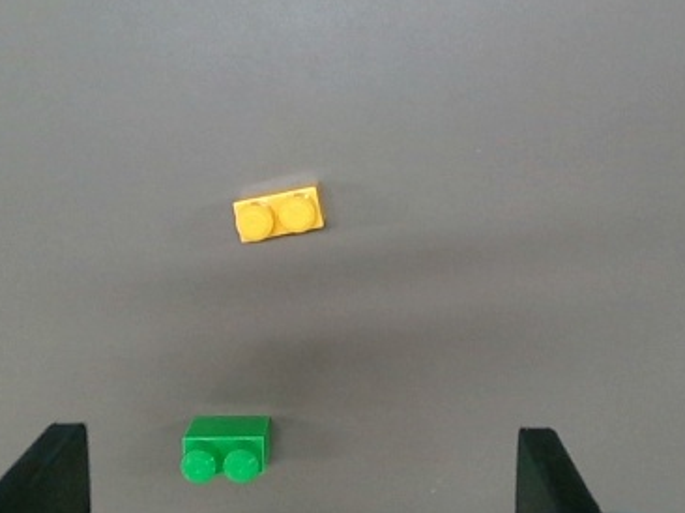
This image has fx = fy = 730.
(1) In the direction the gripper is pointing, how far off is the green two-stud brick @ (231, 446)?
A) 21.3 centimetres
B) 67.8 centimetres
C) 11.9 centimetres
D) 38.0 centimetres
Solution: D
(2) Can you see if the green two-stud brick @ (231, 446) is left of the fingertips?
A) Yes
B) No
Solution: A
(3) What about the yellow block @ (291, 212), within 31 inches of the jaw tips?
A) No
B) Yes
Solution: B
